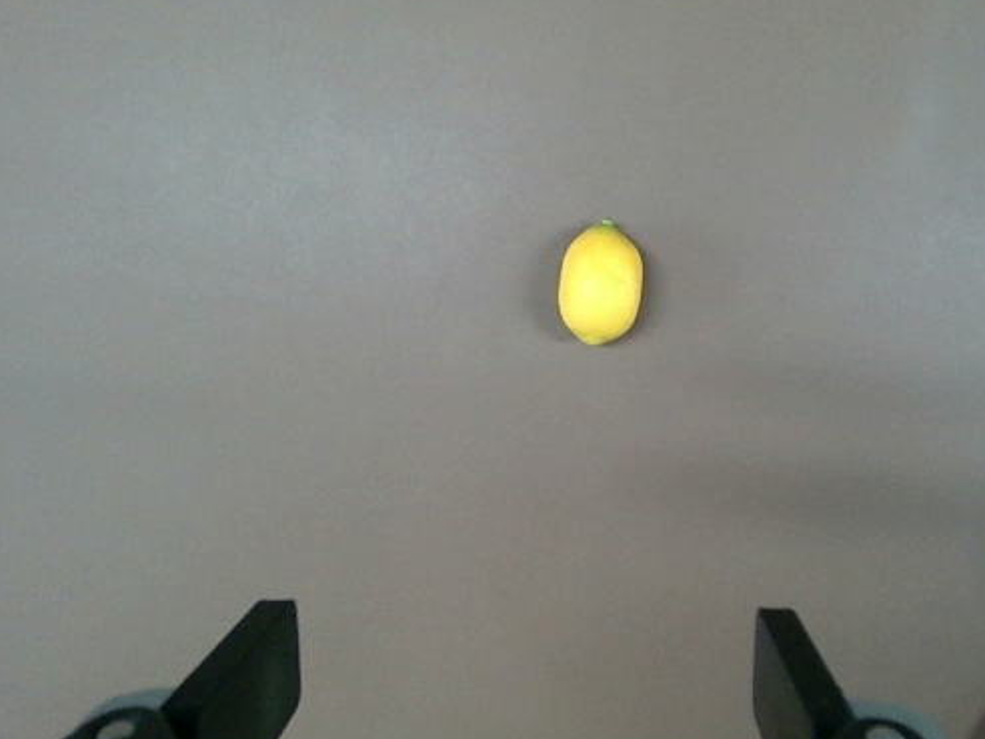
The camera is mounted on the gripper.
| width (the lemon) | 6 cm |
| the lemon camera depth | 56 cm |
| length estimate for the lemon | 9 cm |
